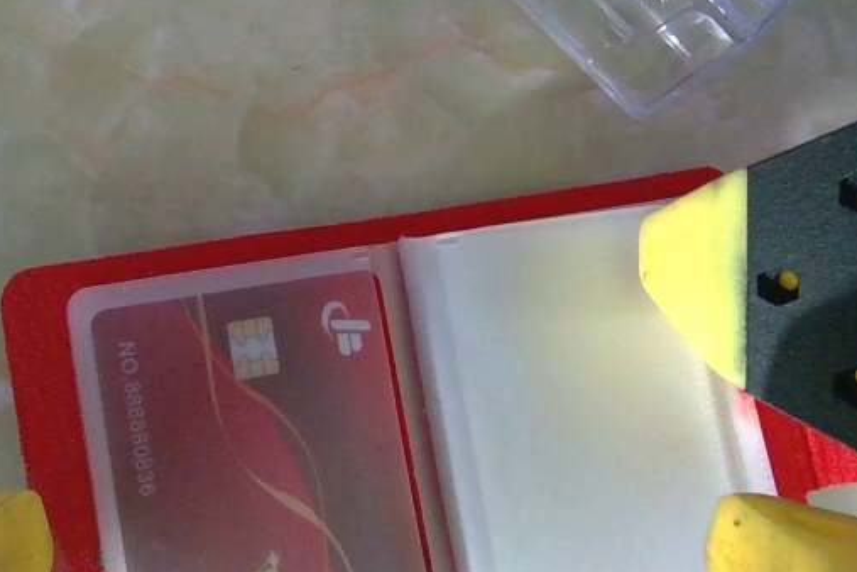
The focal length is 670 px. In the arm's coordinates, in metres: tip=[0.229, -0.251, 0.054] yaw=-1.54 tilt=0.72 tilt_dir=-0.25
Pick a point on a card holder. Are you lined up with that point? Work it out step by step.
Card holder: pixel (39, 364)
Going straight down, the gripper lands at: (338, 464)
Offset right in the image ≈ -0.054 m
Offset up in the image ≈ 0.018 m
Image right, in the arm's axes = (cos(yaw), sin(yaw)) = (cos(-1.54), sin(-1.54)) = (0.031, -1.000)
Image up, in the arm's axes = (-sin(yaw), cos(yaw)) = (1.000, 0.031)
Move = offset right × image right + offset up × image up = -0.054 × (0.031, -1.000) + 0.018 × (1.000, 0.031) = (0.016, 0.055) m
New position = tip + move = (0.229, -0.251) + (0.016, 0.055) = (0.245, -0.196) m
Length of the move = √(0.016² + 0.055²) = 0.057 m
Lined up (within 0.02 m)? 0.057 ≥ 0.02, so no
